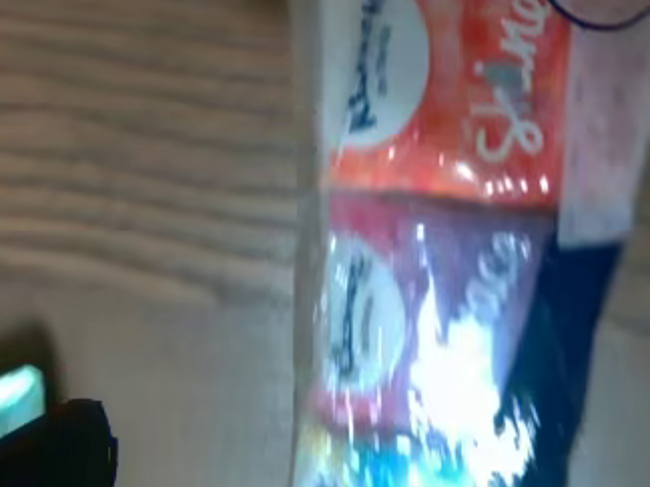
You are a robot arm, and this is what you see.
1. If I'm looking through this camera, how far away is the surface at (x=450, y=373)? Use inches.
About 5.7 inches.
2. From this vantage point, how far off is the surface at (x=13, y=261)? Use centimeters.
About 22.2 centimeters.
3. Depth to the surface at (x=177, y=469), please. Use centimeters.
About 24.3 centimeters.
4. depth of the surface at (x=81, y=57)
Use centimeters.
About 19.5 centimeters.
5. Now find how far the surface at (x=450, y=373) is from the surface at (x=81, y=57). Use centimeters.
About 13.8 centimeters.
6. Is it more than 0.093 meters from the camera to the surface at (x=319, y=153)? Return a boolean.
True
